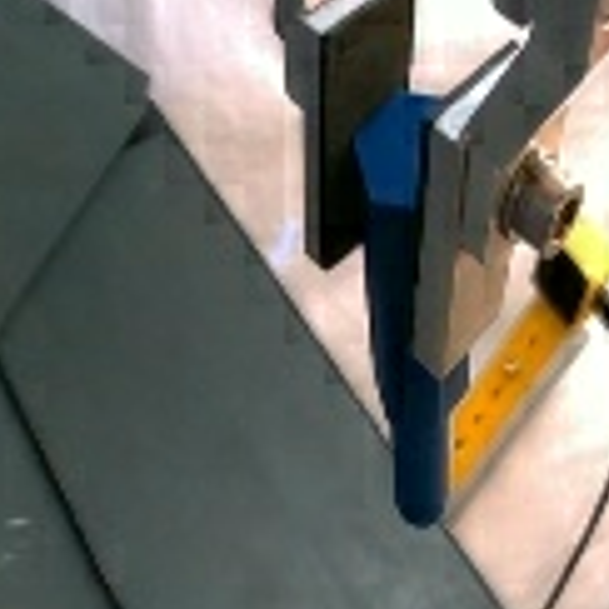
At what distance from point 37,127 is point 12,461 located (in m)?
0.194

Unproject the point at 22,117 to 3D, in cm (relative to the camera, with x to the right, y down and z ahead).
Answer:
(-20.3, -9.9, 59.1)

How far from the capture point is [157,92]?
2.491 feet

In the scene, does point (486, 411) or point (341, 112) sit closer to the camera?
point (341, 112)

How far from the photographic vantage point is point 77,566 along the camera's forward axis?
0.490 m

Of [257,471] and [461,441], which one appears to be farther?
[461,441]

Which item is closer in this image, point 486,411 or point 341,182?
point 341,182

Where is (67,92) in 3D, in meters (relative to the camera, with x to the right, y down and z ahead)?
(-0.180, -0.119, 0.626)

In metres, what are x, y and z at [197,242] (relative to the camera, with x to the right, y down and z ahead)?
(-0.083, -0.035, 0.629)

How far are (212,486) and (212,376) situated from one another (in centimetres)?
6.8

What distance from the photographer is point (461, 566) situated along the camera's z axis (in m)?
0.504

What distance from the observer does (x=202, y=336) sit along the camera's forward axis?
1.918 feet

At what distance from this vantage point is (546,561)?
563 mm

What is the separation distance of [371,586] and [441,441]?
1.162 ft

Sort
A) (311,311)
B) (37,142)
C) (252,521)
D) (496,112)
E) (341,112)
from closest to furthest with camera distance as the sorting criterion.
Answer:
(496,112) → (341,112) → (252,521) → (37,142) → (311,311)

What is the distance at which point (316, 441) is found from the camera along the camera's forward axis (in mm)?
545

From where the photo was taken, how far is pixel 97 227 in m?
0.632

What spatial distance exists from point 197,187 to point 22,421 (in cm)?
20.2

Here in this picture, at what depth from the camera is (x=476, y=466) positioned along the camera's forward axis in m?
0.577

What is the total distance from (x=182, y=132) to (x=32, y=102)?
0.165 m

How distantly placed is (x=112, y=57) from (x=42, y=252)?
0.457ft

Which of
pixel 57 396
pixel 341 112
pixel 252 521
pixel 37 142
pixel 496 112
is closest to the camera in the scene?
pixel 496 112

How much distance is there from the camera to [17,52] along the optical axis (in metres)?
0.584
